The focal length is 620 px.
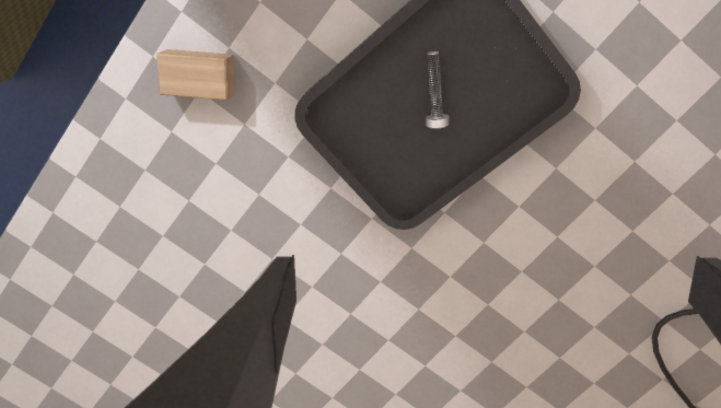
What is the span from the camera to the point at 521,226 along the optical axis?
1.440 feet

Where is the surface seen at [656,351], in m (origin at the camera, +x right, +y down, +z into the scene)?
(0.225, 0.112, 0.464)

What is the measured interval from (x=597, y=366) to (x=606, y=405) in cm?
3.9

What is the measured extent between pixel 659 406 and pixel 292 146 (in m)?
0.354

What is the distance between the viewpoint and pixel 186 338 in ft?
1.655

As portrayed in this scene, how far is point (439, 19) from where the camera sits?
0.384 meters

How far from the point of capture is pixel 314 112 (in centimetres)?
41.7

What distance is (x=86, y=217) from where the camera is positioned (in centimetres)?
46.9

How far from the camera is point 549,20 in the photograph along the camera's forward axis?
381 millimetres

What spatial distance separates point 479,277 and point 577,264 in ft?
0.233

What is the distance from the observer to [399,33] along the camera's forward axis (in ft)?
1.281

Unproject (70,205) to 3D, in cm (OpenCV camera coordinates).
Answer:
(-21.4, 0.0, 46.6)

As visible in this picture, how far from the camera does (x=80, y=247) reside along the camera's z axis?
1.574 ft

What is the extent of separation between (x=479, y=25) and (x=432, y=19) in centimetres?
3.0
